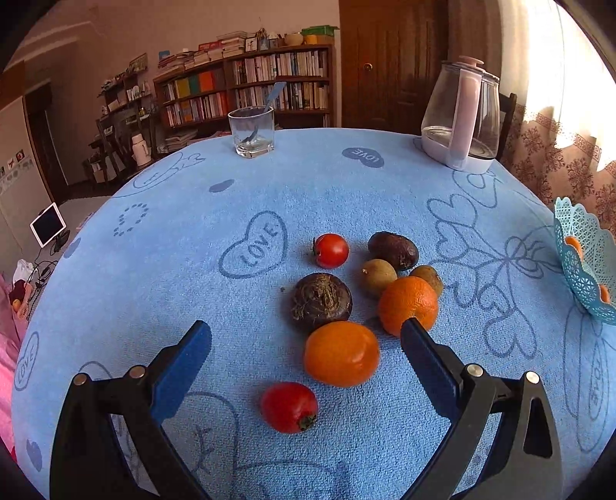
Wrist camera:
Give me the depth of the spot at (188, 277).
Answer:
181 mm
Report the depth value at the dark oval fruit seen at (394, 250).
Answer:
161 mm
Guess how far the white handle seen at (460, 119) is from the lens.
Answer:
231 mm
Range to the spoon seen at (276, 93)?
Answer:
280 mm
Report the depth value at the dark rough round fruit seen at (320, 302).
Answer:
139 mm
